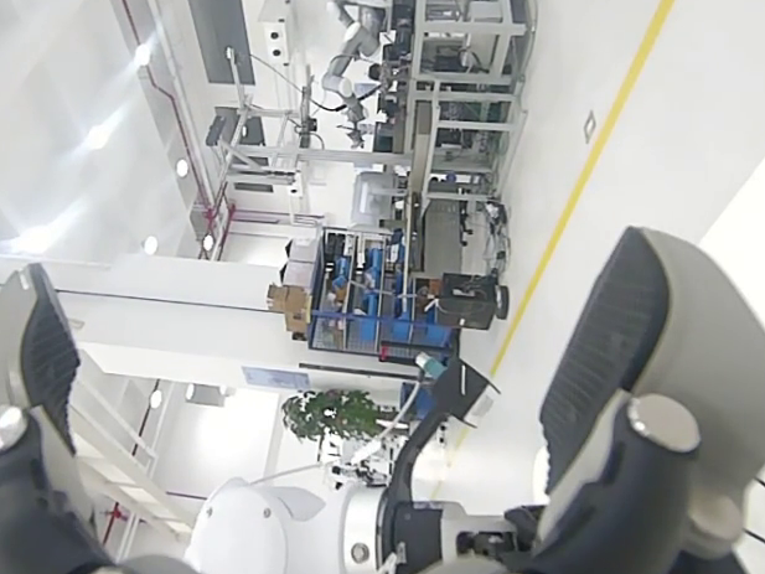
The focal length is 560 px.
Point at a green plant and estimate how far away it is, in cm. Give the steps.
Pixel: (347, 413)
Opposite edges: (282, 418), (384, 410)
Size in pixels = √((384 - 282)² + (418 - 410)²) = 102 px
True size ≈ 114.7 cm
Depth = focal length × true size / size in pixels = 560 × 114.7 / 102 = 629.7 cm
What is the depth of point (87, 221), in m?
6.99
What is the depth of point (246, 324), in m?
6.04
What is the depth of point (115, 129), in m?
7.28
